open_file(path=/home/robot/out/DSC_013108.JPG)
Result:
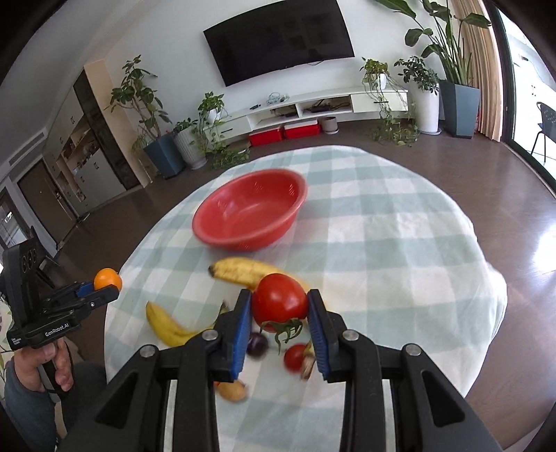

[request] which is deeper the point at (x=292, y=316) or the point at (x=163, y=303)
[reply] point at (x=163, y=303)
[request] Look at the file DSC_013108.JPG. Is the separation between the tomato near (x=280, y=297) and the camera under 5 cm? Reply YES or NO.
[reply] NO
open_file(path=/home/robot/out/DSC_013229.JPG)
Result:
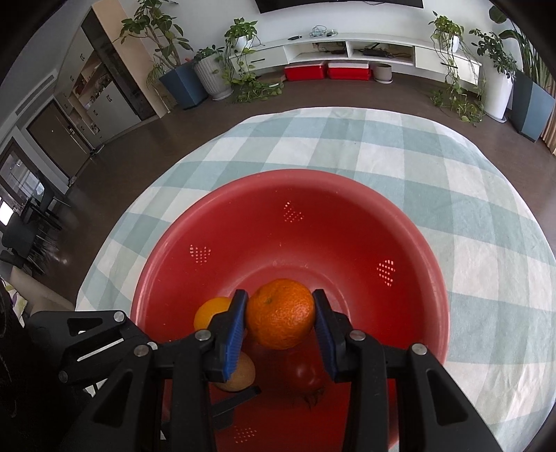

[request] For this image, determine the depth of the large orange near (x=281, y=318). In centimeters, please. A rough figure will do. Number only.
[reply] 10
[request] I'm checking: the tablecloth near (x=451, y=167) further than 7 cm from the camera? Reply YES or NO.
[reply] YES
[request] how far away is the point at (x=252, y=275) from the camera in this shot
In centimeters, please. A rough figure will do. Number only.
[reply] 17
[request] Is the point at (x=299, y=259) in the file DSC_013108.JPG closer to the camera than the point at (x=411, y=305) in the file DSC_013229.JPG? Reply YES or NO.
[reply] NO
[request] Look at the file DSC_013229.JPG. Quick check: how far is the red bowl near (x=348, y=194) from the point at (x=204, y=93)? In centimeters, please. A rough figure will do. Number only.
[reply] 242
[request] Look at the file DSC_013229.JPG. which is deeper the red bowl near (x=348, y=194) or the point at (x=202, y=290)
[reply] point at (x=202, y=290)
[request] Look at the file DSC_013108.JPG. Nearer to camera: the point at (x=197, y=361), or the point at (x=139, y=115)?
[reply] point at (x=197, y=361)
